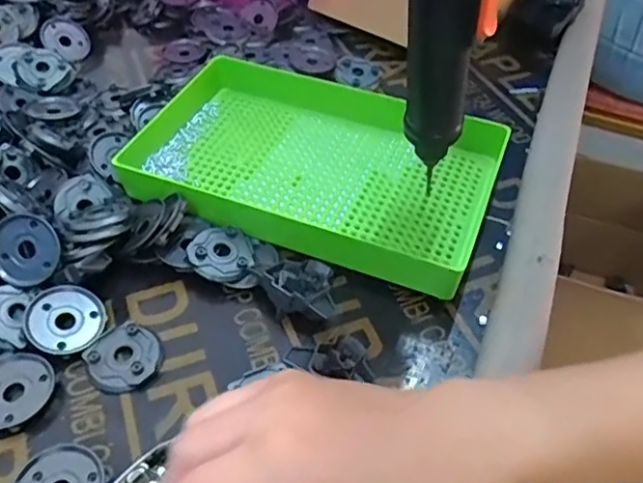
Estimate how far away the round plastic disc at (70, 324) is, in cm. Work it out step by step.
Opposite edges: (22, 320), (107, 320)
Real size: about 4.9 cm
Size in pixels = 107 - 22 = 85 px
Focal length: about 570 px
Depth = focal length * real size / size in pixels = 570 * 4.9 / 85 = 32.9 cm
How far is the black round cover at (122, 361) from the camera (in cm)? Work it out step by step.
Opposite edges: (94, 384), (154, 333)
Real size: about 4.5 cm
Size in pixels = sqrt((154 - 94)^2 + (384 - 333)^2) = 79 px
Depth = focal length * real size / size in pixels = 570 * 4.5 / 79 = 32.5 cm
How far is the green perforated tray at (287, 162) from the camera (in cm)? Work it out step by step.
Opposite edges: (124, 147), (470, 259)
Real size: about 26.3 cm
Size in pixels = sqrt((470 - 124)^2 + (259 - 147)^2) = 364 px
Depth = focal length * real size / size in pixels = 570 * 26.3 / 364 = 41.2 cm
